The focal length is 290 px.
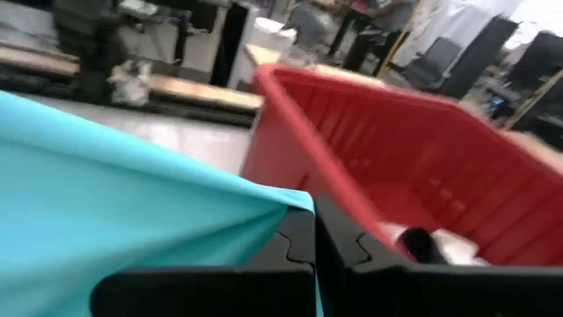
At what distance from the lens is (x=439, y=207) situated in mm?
531

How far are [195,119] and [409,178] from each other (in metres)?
0.463

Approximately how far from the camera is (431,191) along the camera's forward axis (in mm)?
547

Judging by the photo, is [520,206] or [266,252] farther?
[520,206]

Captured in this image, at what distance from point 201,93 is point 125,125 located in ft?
0.647

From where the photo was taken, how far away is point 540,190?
407 millimetres

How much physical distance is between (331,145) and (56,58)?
505 mm

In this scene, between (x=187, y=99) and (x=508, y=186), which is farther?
(x=187, y=99)

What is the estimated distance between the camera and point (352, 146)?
484 mm

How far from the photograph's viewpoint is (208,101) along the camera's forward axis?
64.6cm

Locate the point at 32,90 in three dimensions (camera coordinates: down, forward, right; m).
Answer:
(-0.120, 0.486, -0.428)

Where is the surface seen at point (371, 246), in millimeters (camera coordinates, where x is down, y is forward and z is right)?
(20, 66, 21)

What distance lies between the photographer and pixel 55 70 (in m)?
0.493

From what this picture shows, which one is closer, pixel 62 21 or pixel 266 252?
pixel 266 252

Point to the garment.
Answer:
(283, 209)

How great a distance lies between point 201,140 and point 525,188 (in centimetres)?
54.6

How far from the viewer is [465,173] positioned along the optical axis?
1.630 feet

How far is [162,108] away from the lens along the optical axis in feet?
1.901
